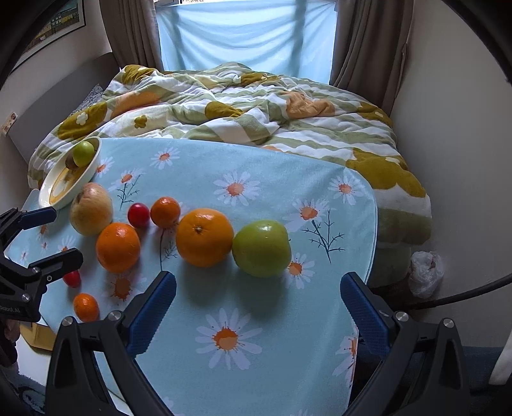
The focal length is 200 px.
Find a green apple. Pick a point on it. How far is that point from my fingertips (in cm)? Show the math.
Where the fingertips would meet: pixel (258, 272), depth ~ 12.9 cm
Green apple: pixel (262, 252), depth ~ 16.2 cm
Ahead = object depth - fingertip depth = 16.2 - 12.9 = 3.3 cm
Right of the fingertips ~ 0.4 cm
Down from the fingertips ~ -0.9 cm
Total distance = sqrt(ahead**2 + right**2 + down**2) = sqrt(3.3**2 + 0.4**2 + (-0.9)**2) = 3.4 cm
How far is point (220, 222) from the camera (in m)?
0.179
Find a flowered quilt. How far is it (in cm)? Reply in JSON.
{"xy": [315, 116], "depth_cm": 69.1}
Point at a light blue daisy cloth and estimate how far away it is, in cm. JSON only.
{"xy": [239, 344], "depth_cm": 15.8}
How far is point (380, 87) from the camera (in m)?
0.847
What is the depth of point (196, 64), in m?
1.139
